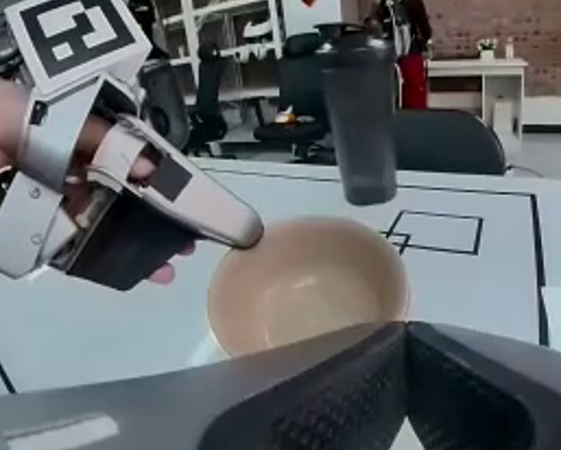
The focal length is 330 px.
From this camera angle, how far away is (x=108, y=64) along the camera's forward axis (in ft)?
0.55

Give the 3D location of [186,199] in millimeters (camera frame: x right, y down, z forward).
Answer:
(-52, -13, 194)

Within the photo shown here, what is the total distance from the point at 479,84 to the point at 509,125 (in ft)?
1.61

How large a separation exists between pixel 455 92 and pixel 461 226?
9.355 ft

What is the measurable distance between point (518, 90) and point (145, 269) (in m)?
2.82

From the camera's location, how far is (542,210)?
28.5 cm

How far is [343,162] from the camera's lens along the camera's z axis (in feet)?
1.27

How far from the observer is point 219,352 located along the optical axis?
267mm

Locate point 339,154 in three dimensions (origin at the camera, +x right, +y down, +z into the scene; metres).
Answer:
(0.067, -0.083, 0.386)

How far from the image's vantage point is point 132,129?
18.2 centimetres

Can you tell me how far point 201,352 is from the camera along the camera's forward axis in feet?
0.89

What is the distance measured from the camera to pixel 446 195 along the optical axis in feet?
1.21

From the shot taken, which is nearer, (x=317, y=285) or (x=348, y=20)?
(x=317, y=285)

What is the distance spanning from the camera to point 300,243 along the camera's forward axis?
0.779 feet

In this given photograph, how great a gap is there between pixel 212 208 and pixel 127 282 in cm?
8.5

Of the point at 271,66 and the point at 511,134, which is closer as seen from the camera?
the point at 511,134

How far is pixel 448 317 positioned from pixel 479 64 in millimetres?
2635

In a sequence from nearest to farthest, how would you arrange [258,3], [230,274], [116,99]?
[116,99], [230,274], [258,3]

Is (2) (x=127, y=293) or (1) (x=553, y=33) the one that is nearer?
(2) (x=127, y=293)

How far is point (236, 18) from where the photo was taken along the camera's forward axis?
3385 mm

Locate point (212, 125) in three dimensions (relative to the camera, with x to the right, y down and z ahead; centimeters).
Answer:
(-60.4, -82.1, 287.0)

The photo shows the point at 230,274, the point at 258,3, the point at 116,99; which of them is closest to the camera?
the point at 116,99
